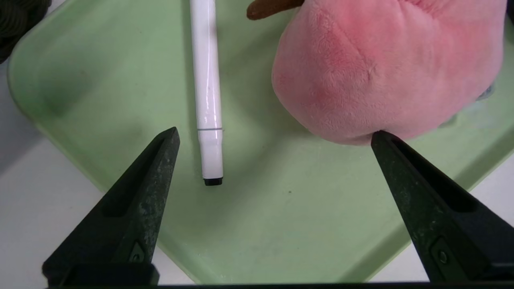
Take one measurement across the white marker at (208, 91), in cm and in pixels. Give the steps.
True size ≈ 1.5 cm
Endpoints: (195, 93), (219, 91)
Apparent size = sqrt((219 - 195)^2 + (93 - 91)^2) = 24 px
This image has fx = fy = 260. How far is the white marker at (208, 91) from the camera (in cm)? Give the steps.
Depth = focal length * true size / apparent size = 260 * 1.5 / 24 = 16.2 cm
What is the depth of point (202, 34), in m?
0.161
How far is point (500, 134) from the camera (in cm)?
20.0
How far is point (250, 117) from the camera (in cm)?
18.2
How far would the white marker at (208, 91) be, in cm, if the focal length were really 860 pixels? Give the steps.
Depth = focal length * true size / apparent size = 860 * 1.5 / 24 = 53.8 cm
